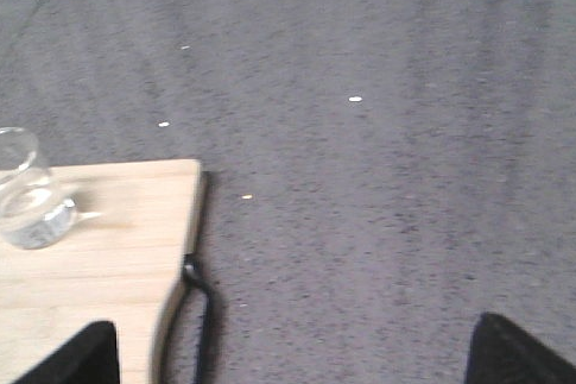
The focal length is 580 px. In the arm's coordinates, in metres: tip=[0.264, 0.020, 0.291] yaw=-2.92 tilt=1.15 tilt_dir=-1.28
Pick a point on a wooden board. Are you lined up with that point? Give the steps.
Wooden board: pixel (0, 304)
Where the gripper would land, going straight down: below the image
Error right in the image ≈ -0.198 m
Error up in the image ≈ 0.139 m
Image right, in the arm's axes = (cos(yaw), sin(yaw)) = (cos(-2.92), sin(-2.92)) = (-0.976, -0.220)
Image up, in the arm's axes = (-sin(yaw), cos(yaw)) = (0.220, -0.976)
Move = error right × image right + error up × image up = -0.198 × (-0.976, -0.220) + 0.139 × (0.220, -0.976) = (0.224, -0.092) m
Target = tip + move = (0.264, 0.020) + (0.224, -0.092) = (0.488, -0.072) m
Length of the move = √(0.224² + (-0.092)²) = 0.242 m
Lined up (within 0.02 m)? 0.242 ≥ 0.02, so no
